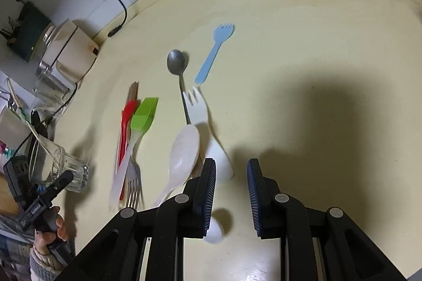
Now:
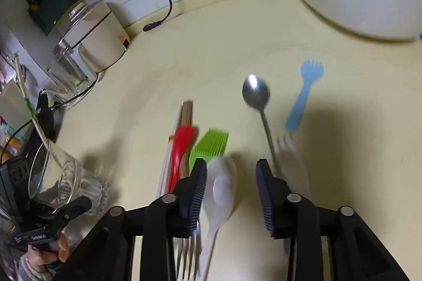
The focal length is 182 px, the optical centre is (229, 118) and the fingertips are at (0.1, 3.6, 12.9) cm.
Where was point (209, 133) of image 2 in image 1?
[144, 101]
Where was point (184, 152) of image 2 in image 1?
[129, 119]
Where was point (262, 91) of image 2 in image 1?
[178, 59]
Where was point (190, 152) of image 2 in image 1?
[132, 117]
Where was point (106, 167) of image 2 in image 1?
[87, 150]
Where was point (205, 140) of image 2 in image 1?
[142, 106]
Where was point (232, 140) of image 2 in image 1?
[168, 104]
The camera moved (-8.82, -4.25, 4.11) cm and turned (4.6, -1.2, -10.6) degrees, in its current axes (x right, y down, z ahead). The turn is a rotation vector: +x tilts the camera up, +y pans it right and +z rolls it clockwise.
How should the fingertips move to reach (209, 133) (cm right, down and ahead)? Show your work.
Match in image 1: (144, 101)
Lens distortion: too large to triangulate
Estimated depth ~ 20.3 cm
Right of the camera = (x - centre x) * depth / focal length = (209 - 229) * 20.3 / 182 = -2.2 cm
Down from the camera = (y - centre y) * depth / focal length = (133 - 118) * 20.3 / 182 = 1.7 cm
Offset = (right, down, depth) - fingertips = (-2.2, 1.7, 20.3) - (0.1, 3.6, 12.9) = (-2.3, -1.9, 7.4) cm
Would closing now pinch that exact spot? no
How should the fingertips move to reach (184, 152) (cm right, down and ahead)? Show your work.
Match in image 1: (129, 119)
Lens distortion: too large to triangulate
Estimated depth ~ 18.7 cm
Right of the camera ~ -4.8 cm
Down from the camera ~ 3.7 cm
Offset = (right, down, depth) - fingertips = (-4.8, 3.7, 18.7) - (0.1, 3.6, 12.9) = (-4.9, 0.1, 5.8) cm
Would closing now pinch that exact spot? no
